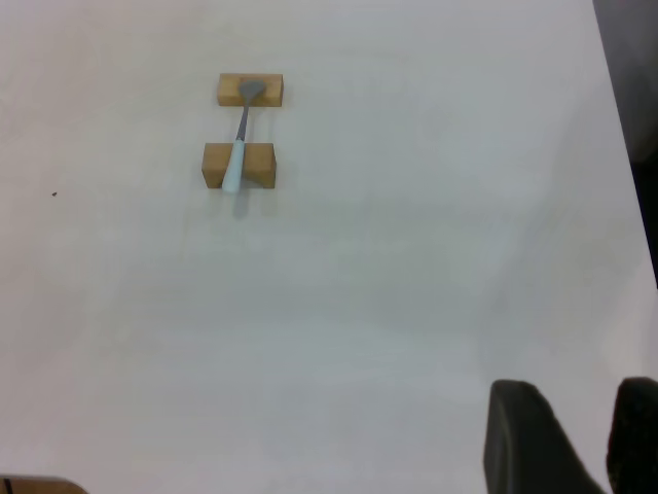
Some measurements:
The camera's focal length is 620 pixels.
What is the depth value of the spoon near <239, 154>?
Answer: 0.543 m or so.
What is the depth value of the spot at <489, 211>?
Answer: 0.552 m or so.
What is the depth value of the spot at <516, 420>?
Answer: 0.105 m or so.
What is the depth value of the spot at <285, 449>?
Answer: 0.455 m or so.
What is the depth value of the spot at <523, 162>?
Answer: 0.578 m or so.
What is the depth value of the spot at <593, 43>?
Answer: 0.650 m or so.
